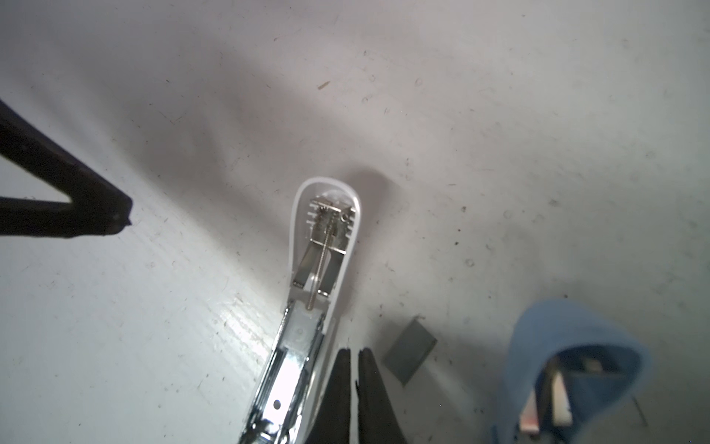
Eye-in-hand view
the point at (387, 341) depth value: 4.5 inches
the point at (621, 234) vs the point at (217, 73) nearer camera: the point at (621, 234)
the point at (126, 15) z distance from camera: 7.5 inches
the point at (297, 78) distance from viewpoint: 6.1 inches
